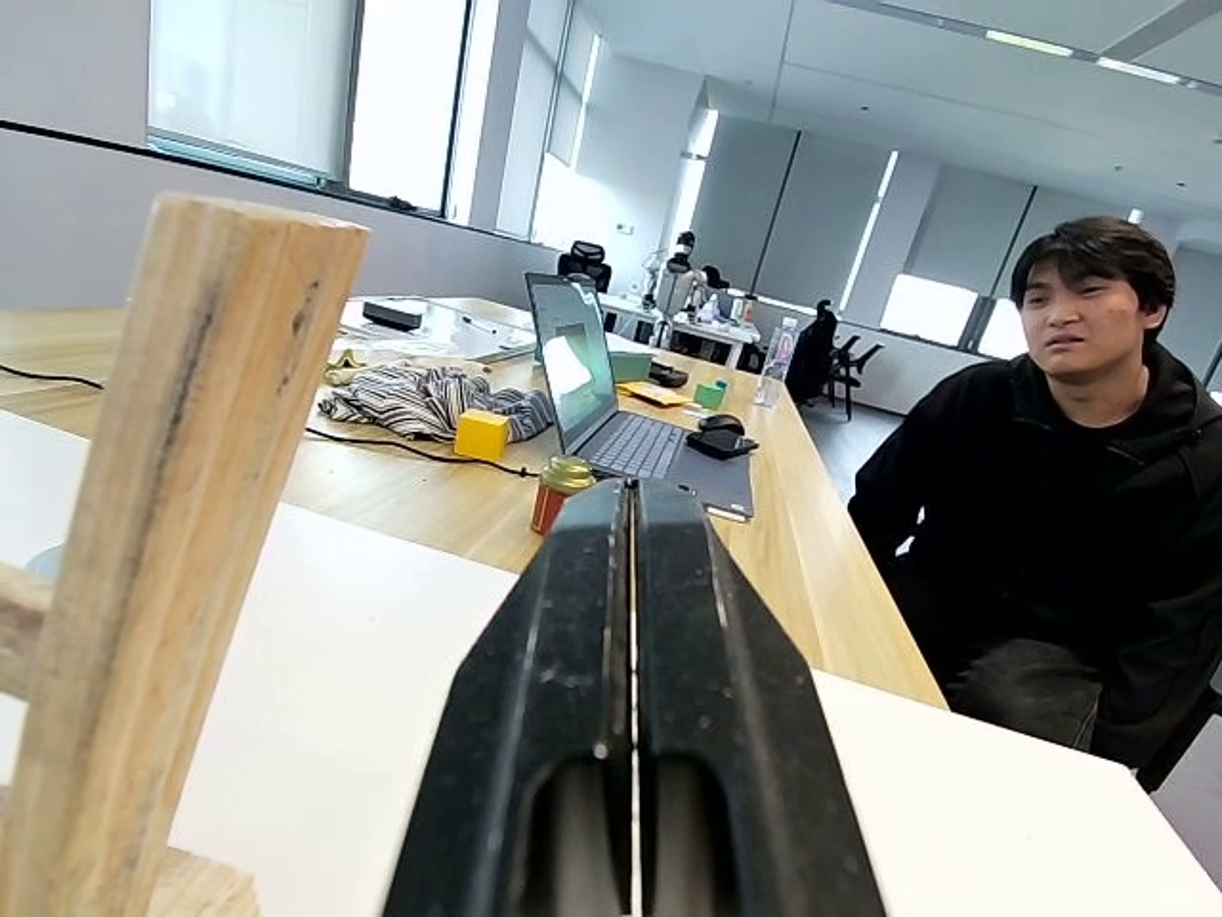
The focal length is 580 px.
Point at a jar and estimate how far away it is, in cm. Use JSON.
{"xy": [566, 476], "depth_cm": 53.7}
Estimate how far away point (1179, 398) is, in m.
0.843
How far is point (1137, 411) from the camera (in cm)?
85.3
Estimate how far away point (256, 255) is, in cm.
9.1
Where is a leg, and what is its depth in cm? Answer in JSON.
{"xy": [1024, 686], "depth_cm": 88.8}
